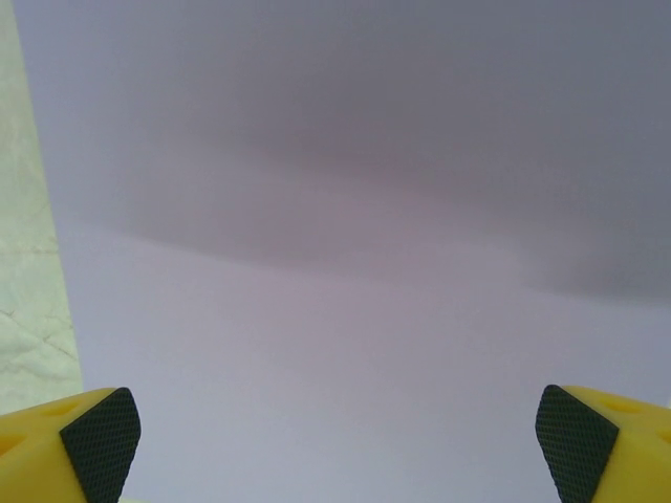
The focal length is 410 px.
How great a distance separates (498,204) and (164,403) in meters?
0.134

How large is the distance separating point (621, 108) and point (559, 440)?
0.079 m

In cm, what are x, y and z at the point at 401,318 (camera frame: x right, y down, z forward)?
(2.2, 2.0, 12.6)

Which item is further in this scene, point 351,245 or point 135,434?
point 351,245

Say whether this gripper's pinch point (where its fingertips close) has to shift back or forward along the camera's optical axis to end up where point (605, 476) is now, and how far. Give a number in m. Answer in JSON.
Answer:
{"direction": "back", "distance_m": 0.021}

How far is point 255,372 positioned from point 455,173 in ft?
0.300

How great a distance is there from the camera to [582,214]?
0.108m

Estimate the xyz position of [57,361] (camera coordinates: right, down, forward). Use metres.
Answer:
(-0.102, 0.040, 0.152)

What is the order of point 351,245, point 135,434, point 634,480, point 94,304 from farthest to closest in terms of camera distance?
point 94,304 → point 351,245 → point 135,434 → point 634,480

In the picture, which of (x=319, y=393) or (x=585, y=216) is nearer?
(x=585, y=216)

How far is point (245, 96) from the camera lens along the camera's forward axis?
109 millimetres

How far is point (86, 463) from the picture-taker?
7.7cm

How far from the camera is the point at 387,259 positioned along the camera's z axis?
0.120 m

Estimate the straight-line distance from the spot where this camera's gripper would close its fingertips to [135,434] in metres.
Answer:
0.047

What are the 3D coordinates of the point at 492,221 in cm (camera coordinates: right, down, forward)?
(4.4, -0.9, 11.2)

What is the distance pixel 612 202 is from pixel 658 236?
1.6cm

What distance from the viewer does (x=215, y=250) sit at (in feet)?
0.416

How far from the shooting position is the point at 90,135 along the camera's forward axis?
11.9cm

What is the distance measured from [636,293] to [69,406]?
5.61 inches

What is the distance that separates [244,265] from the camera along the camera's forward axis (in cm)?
12.7

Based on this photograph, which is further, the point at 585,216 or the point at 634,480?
the point at 585,216

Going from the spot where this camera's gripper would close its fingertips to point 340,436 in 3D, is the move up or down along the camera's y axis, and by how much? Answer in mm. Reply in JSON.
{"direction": "down", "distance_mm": 30}

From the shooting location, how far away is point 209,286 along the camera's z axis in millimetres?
132

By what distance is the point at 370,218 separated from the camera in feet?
0.382

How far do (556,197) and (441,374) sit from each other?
6.3cm

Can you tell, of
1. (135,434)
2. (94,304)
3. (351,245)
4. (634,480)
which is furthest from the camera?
(94,304)

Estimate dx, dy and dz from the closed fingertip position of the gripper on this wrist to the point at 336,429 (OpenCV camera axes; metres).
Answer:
(0.000, 0.027, 0.053)
